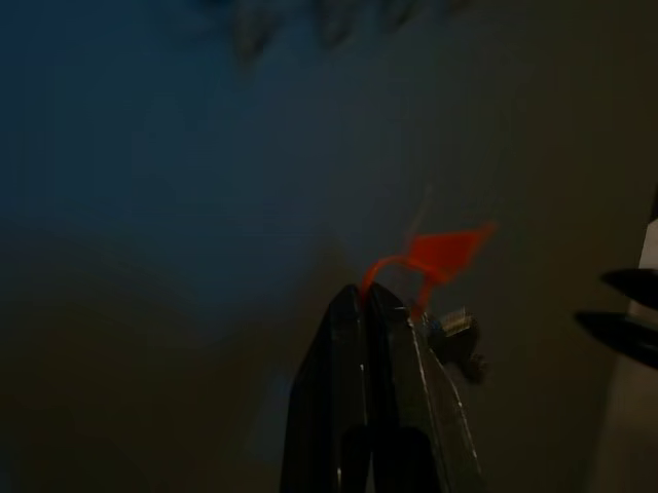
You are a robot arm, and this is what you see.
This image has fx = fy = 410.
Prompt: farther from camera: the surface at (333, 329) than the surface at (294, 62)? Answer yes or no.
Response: No

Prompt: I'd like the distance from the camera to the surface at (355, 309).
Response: 8.9 cm

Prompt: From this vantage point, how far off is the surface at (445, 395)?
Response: 7.1 cm

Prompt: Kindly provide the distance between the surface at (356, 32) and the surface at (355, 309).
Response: 14.6 cm

